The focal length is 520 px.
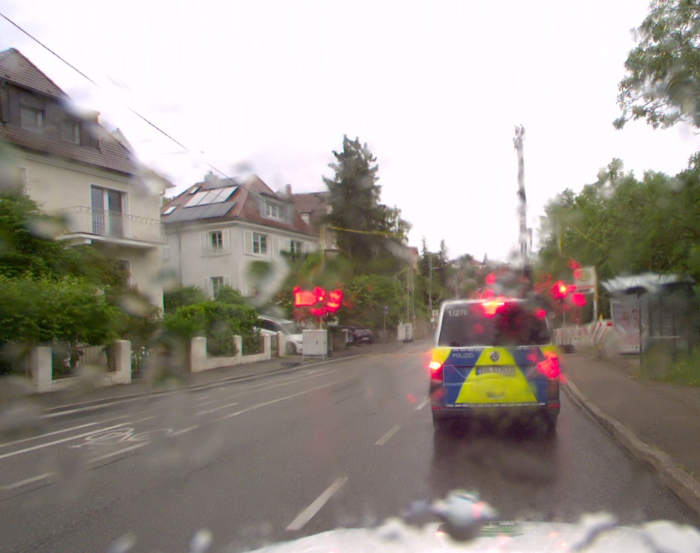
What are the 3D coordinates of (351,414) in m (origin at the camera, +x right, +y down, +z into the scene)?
(0.08, 2.42, 9.25)

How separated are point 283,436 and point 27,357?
8.50m

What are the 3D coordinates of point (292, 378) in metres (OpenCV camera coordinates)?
(-1.54, 3.05, 16.20)

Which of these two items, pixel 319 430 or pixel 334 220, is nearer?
pixel 319 430

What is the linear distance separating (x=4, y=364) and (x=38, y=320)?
114 cm

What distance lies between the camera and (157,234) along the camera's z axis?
2678 centimetres

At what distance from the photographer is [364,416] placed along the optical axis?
910 cm

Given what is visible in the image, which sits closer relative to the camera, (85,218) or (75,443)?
(75,443)

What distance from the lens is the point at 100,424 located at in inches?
364

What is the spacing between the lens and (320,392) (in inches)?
494

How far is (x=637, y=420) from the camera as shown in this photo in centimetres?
655

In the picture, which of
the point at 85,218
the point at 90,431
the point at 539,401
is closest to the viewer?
the point at 539,401

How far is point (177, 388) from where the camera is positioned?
14.8m

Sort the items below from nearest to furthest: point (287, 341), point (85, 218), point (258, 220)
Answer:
point (85, 218) → point (287, 341) → point (258, 220)

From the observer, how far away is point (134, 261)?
26.3 m

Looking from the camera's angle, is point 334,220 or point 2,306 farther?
point 334,220

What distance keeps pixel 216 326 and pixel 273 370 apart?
3.38 metres

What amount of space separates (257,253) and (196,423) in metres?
33.4

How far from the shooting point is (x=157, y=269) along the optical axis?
27230 mm

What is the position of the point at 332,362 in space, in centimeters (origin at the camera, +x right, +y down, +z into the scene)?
(-58, 370, 2317)

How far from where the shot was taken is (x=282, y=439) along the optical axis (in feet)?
25.0

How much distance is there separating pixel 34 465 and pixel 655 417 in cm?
782

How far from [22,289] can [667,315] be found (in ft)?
61.0
